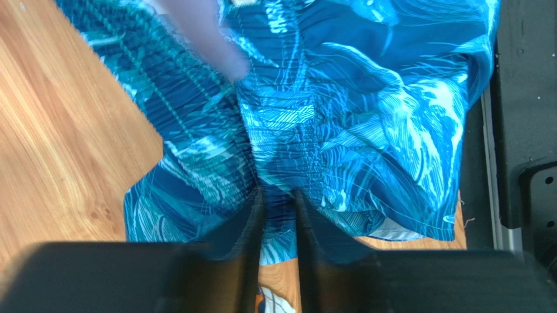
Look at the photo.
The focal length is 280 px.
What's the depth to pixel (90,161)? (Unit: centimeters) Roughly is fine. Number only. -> 20
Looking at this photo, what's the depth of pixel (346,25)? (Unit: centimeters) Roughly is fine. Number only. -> 14
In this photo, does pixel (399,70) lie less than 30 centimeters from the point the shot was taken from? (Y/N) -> Y.
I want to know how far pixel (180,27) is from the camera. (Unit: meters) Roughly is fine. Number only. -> 0.14
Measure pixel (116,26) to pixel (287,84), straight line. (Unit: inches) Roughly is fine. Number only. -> 3
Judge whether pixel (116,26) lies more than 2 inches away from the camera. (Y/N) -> Y.
